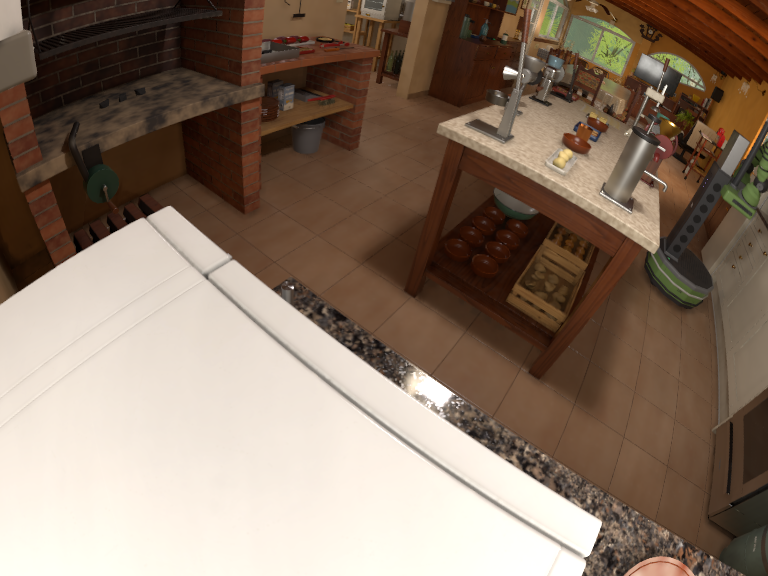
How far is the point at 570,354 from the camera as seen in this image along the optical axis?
187.3cm

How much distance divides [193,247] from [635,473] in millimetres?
1975

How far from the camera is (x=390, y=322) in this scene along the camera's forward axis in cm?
182.6

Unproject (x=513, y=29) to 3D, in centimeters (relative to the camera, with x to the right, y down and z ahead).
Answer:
(226.7, -452.5, 544.2)

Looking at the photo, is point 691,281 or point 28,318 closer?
point 28,318

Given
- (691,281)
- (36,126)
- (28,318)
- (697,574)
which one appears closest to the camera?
(28,318)

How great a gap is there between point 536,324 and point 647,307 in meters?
1.323

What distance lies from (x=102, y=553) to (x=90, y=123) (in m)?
1.799

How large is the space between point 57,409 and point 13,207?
7.494 ft

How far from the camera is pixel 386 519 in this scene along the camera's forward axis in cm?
18.5

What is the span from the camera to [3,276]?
3.961 ft

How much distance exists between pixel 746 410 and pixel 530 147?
185.5 cm

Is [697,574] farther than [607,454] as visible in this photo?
No

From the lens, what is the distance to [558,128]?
5.471 feet

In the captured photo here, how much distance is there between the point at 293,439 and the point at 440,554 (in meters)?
0.107

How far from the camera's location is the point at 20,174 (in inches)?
36.60

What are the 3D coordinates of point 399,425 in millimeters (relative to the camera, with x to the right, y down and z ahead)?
(10, 86, 230)

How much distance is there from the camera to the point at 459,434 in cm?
23.1

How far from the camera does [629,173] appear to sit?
1.096m

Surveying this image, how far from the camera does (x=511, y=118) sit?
1.273 metres

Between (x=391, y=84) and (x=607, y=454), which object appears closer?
(x=607, y=454)

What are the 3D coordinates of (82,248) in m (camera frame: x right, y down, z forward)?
(-1.520, -0.199, 1.526)

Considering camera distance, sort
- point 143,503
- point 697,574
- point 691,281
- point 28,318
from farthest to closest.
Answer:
1. point 691,281
2. point 697,574
3. point 28,318
4. point 143,503
